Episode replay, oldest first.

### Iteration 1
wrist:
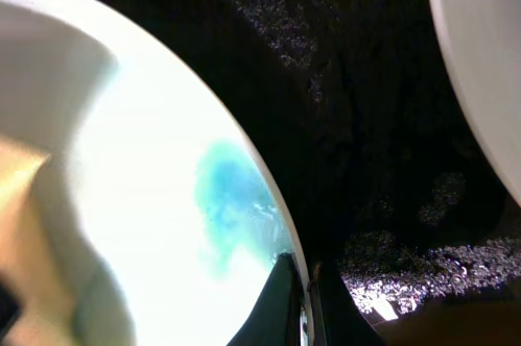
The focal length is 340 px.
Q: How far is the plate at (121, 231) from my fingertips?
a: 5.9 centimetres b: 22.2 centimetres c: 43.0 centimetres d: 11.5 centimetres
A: a

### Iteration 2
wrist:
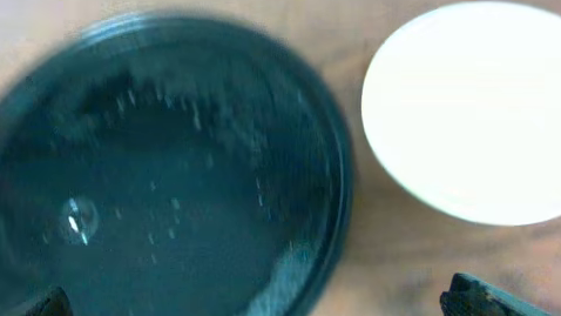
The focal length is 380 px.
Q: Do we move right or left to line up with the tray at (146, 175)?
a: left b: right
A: a
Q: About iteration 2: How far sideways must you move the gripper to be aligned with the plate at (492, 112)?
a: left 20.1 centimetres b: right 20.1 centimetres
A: b
